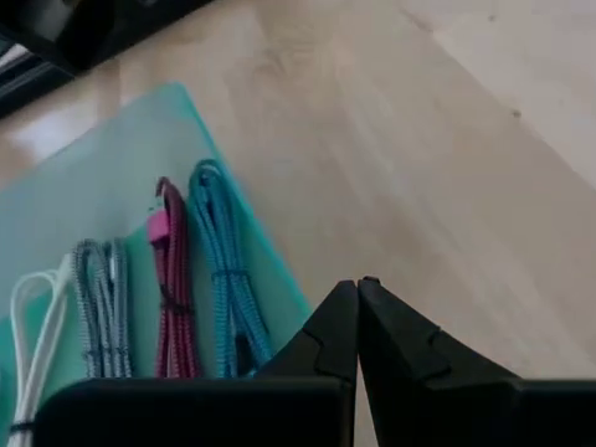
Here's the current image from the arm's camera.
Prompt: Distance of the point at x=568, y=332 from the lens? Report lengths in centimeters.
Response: About 14.7 cm.

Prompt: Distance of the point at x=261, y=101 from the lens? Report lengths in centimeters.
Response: About 29.1 cm.

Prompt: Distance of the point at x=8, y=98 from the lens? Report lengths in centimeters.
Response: About 42.4 cm.

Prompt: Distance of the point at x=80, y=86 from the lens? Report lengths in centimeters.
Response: About 41.0 cm.

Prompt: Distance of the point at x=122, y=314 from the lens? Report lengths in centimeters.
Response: About 22.6 cm.

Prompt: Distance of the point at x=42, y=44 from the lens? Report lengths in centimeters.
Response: About 13.5 cm.

